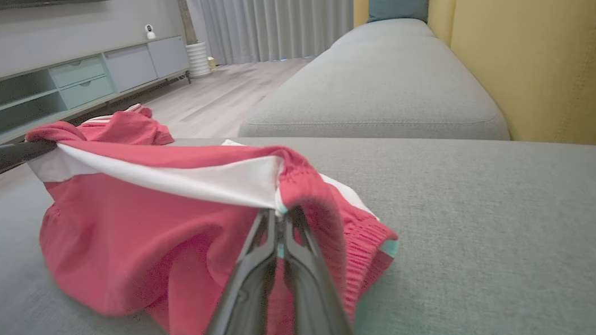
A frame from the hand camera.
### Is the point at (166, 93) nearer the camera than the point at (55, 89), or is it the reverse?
point at (55, 89)

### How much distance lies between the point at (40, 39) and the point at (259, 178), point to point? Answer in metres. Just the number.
2.87

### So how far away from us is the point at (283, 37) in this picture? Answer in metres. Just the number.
3.67

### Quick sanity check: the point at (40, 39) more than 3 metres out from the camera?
no

